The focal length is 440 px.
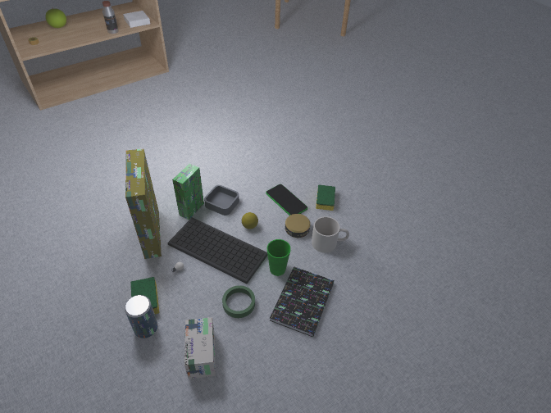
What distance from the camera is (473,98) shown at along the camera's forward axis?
2.112m

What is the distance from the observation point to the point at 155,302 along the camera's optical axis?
1.263 meters

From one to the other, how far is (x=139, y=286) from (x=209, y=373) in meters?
0.335

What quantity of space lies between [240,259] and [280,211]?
26.1 centimetres

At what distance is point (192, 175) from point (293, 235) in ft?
1.265

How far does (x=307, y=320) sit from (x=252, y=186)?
587 millimetres

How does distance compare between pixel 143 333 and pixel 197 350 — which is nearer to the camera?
pixel 197 350

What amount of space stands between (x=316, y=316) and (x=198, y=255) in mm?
422

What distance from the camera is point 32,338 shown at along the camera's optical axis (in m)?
1.222

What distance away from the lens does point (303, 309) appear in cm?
128.6

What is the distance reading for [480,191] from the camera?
5.481 feet

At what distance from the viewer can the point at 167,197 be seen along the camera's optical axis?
63.07 inches

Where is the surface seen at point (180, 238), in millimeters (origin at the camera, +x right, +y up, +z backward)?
(-308, -106, -1451)

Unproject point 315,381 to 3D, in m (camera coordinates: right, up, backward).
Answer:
(0.103, -0.459, -1.158)

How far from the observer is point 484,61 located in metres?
2.372

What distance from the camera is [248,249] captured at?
1429 millimetres

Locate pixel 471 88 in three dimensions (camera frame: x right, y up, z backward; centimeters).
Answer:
(97.4, 58.8, -217.8)

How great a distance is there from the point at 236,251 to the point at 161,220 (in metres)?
0.297

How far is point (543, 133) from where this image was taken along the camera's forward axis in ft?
6.362
